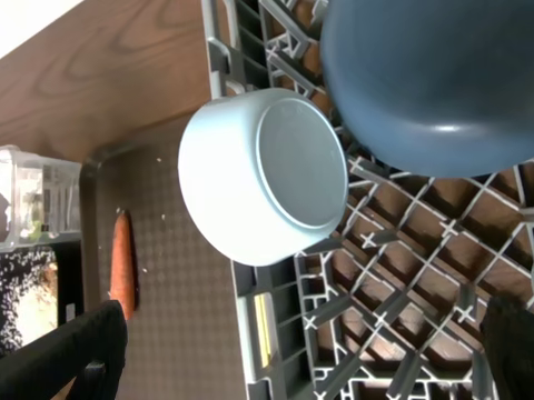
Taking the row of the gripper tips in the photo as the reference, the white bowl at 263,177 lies above it.
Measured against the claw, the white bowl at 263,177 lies left.
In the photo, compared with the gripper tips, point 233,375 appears lower.
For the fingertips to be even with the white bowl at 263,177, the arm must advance 102 millimeters.
